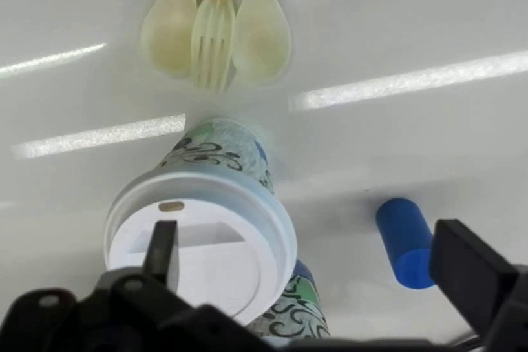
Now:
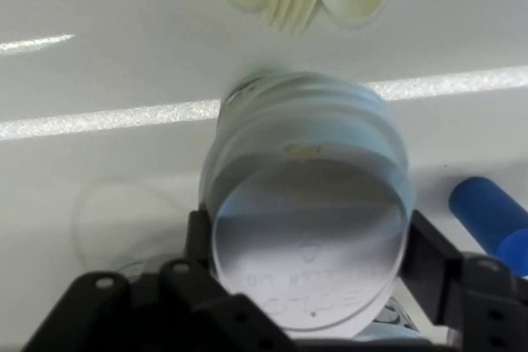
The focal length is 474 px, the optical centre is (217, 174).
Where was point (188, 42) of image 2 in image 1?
[134, 104]
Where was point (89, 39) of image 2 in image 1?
[56, 108]
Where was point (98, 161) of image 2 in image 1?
[77, 201]
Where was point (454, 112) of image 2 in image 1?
[366, 145]
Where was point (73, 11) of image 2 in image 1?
[41, 87]
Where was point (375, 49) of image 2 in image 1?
[289, 99]
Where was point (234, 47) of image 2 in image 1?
[172, 105]
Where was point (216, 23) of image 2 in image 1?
[154, 88]
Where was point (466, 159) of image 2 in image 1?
[384, 184]
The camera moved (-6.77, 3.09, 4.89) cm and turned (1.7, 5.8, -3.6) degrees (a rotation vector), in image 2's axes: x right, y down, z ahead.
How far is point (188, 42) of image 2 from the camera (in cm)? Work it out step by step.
In image 1: (134, 104)
Lens distortion: small
With the camera's turn undone = (134, 104) rotated by (-1.7, -5.8, 3.6) degrees = (88, 110)
Parallax in x = 88 - 188 = -100 px
Pixels from centre = 88 - 217 = -129 px
Depth = (focal length · move right - pixels from centre · move ahead) / parallax = (474 · (-6.77) - (-129) · 4.89) / (-100) = (-3208.98 - (-630.81)) / (-100) = -2578.17 / (-100) = 25.8 cm
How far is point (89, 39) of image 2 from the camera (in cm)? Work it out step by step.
In image 1: (56, 108)
Lens distortion: small
With the camera's turn undone = (56, 108) rotated by (-1.7, -5.8, 3.6) degrees = (5, 108)
Parallax in x = 5 - 89 = -84 px
Pixels from centre = 5 - 217 = -212 px
Depth = (focal length · move right - pixels from centre · move ahead) / parallax = (474 · (-6.77) - (-212) · 4.89) / (-84) = (-3208.98 - (-1036.68)) / (-84) = -2172.3 / (-84) = 25.9 cm
